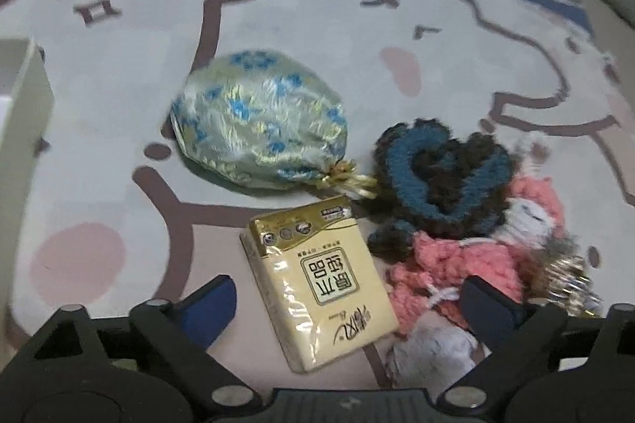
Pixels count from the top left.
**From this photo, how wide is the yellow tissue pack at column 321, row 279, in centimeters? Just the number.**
5

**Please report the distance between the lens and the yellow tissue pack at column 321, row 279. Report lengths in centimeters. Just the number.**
17

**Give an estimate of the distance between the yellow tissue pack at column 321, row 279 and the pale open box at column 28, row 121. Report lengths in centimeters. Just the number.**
16

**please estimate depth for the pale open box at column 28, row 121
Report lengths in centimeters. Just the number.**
14

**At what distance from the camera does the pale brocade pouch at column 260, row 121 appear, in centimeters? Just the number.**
19

